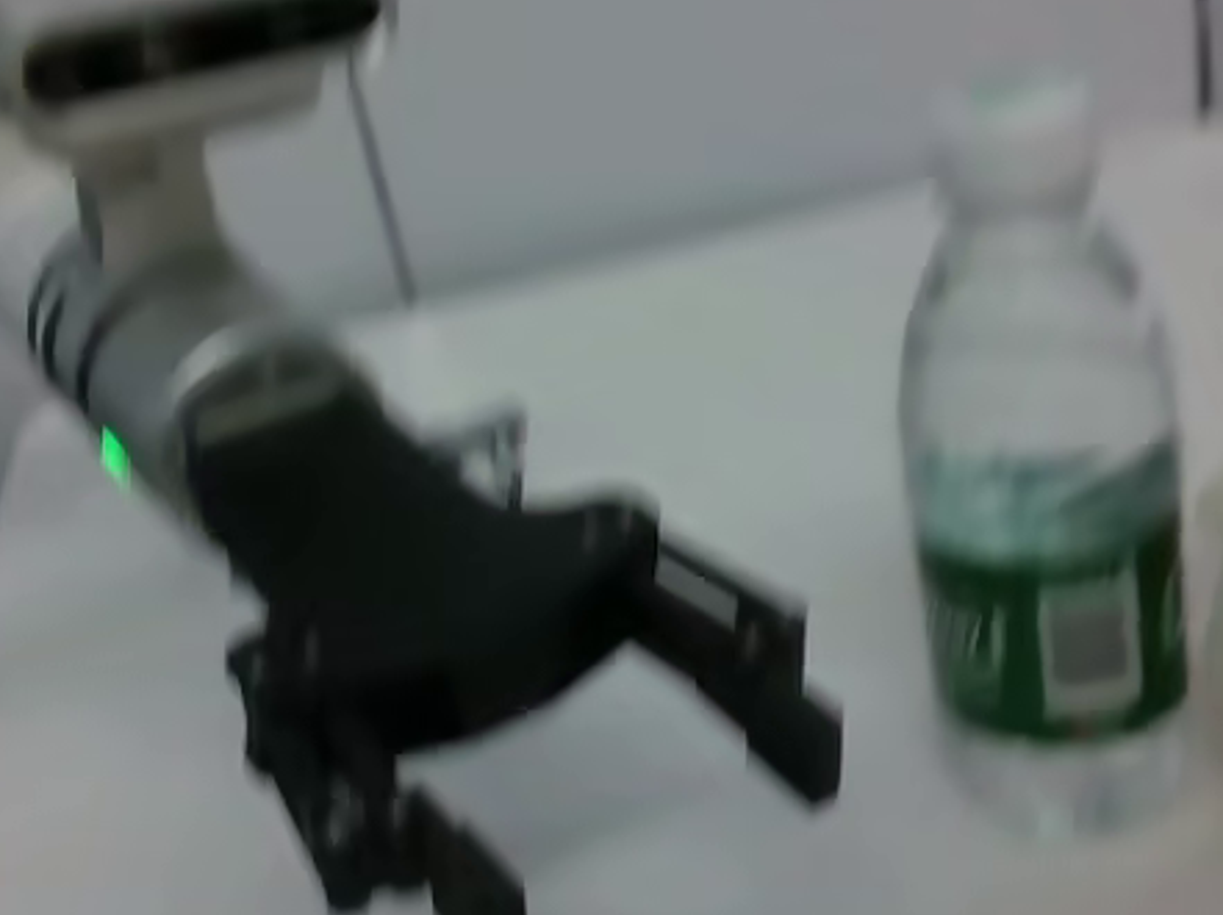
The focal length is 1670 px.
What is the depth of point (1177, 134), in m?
0.83
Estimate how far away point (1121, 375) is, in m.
0.35
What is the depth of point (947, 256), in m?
0.36
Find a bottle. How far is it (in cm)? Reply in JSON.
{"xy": [1041, 433], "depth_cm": 35.5}
